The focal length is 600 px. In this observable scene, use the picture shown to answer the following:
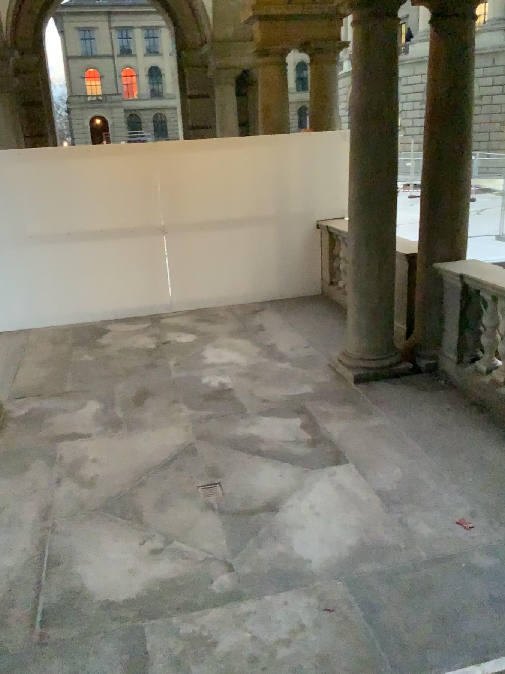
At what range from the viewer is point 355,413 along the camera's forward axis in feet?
15.5

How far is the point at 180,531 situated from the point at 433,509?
1.48 metres

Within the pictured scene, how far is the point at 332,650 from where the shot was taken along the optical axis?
104 inches

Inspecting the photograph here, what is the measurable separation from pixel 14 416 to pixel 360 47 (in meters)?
4.08

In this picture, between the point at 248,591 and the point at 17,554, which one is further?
the point at 17,554

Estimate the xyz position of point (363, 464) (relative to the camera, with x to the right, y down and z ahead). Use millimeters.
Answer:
(743, 852, 4023)

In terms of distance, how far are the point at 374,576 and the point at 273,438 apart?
156 cm

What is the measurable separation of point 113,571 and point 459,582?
176cm

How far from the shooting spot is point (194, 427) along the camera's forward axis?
4.69 m

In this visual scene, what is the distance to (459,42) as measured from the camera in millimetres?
4682

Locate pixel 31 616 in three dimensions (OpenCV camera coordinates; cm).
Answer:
(-106, 134, 290)

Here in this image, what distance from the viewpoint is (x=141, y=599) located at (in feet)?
9.75

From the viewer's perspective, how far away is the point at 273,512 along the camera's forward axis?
360 centimetres

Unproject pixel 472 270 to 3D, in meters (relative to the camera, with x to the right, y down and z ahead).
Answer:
(1.78, -0.54, 4.82)

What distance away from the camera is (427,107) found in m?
4.89

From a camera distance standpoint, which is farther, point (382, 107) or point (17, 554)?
point (382, 107)

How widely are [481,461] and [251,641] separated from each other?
2.06 metres

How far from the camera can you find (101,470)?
163 inches

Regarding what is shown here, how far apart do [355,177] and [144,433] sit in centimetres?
268

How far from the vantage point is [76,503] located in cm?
377

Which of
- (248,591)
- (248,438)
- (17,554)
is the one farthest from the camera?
(248,438)

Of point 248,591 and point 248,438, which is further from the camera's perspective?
point 248,438

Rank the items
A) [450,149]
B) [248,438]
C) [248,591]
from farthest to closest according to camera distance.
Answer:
[450,149] → [248,438] → [248,591]
